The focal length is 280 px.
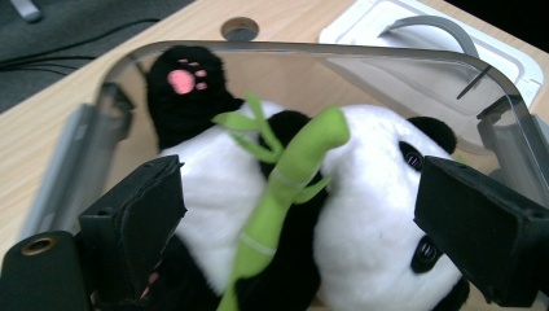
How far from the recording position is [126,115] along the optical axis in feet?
0.54

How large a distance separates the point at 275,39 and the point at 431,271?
30.4 centimetres

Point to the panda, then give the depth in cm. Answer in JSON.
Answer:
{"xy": [381, 233], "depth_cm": 13.9}

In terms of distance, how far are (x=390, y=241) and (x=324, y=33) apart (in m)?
0.29

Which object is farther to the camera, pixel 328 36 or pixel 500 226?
pixel 328 36

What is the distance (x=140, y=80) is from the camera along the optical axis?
0.17m

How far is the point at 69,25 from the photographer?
1254 mm

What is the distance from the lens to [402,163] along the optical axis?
15.2cm

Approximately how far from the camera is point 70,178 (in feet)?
0.47

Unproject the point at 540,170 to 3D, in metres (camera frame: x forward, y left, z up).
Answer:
(0.144, -0.138, -0.008)

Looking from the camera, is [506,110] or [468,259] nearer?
[468,259]

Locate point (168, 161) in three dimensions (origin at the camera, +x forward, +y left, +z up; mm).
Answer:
(87, 32, -2)

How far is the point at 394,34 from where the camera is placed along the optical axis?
0.36 meters

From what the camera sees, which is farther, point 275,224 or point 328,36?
point 328,36

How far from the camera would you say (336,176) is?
0.503 feet

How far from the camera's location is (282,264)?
143mm

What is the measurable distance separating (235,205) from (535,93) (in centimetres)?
37.4

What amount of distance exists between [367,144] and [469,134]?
8.7 cm

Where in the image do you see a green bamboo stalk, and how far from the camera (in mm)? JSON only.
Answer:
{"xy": [291, 175], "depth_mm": 131}
